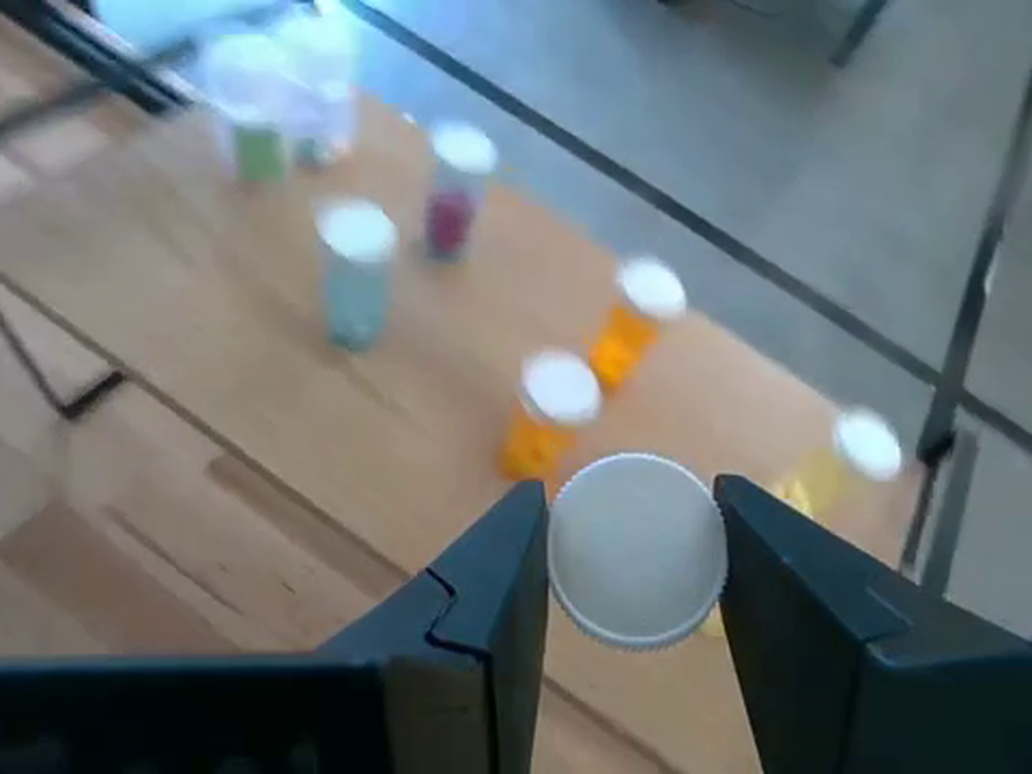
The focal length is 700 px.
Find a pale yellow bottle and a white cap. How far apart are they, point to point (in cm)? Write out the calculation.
Pale yellow bottle: at (852, 463), depth: about 26.3 cm
White cap: at (637, 536), depth: about 9.7 cm
Gap across the image: about 9.8 cm
Depth gap = 26.3 - 9.7 = 16.6 cm
Distance = sqrt(gap across the image^2 + depth gap^2) = sqrt(9.8^2 + 16.6^2) = 19.3 cm
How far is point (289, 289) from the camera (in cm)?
30.3
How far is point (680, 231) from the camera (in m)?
1.939
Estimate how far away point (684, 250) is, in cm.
189.9
